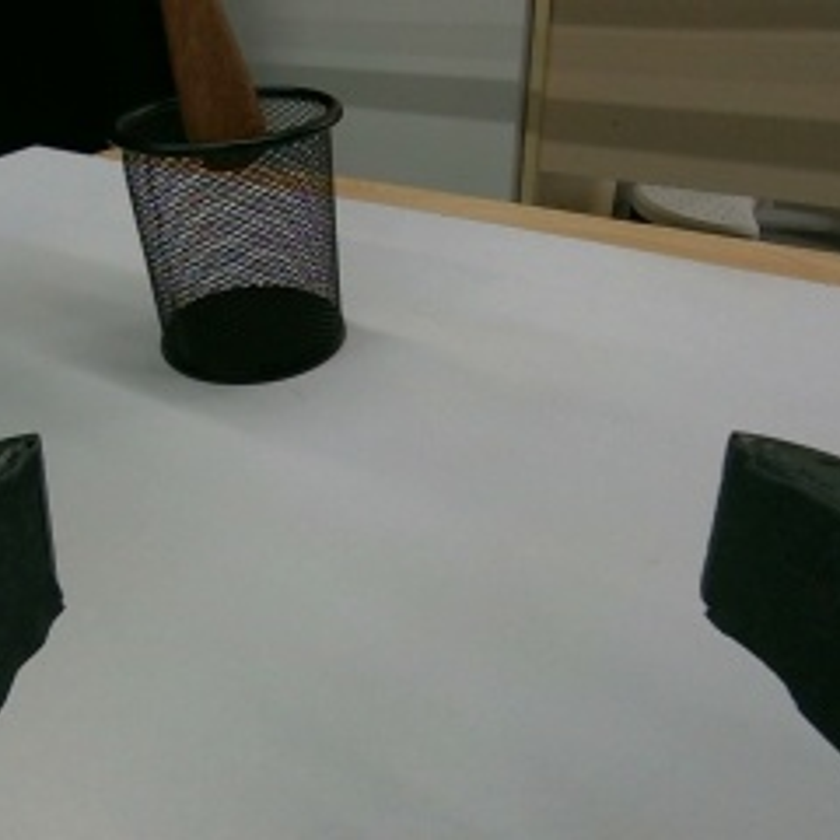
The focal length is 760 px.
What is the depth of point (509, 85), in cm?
140.0
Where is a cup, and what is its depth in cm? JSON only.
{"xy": [243, 239], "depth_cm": 28.3}
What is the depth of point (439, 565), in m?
0.22
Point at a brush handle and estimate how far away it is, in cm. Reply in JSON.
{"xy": [208, 68], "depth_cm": 29.2}
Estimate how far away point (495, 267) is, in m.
0.39
